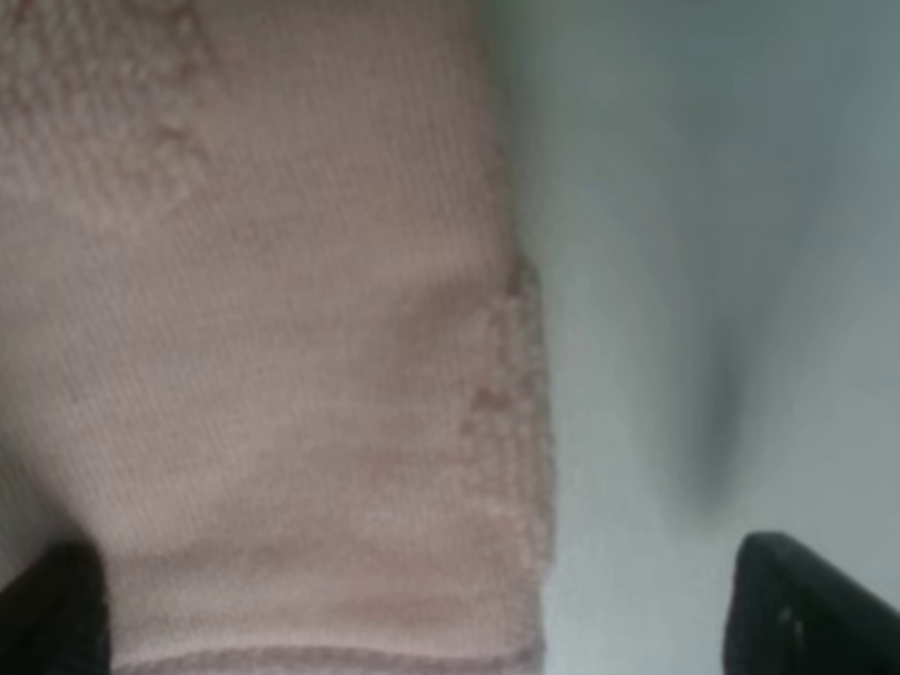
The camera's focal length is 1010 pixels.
wrist cam up-down from the gripper axis to the pink towel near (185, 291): Up 1.5 in.
the pink towel left-right relation to gripper: Left.
